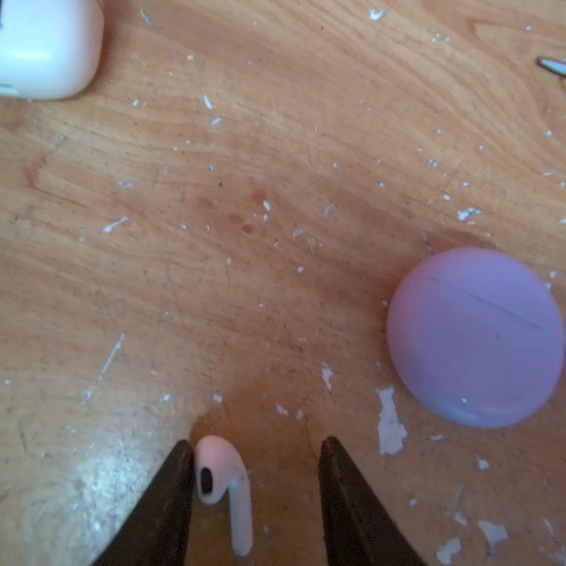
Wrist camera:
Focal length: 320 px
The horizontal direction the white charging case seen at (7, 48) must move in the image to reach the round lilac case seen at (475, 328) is right.
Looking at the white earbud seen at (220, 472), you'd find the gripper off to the right in this shot.
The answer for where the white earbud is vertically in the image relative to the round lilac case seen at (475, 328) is down.
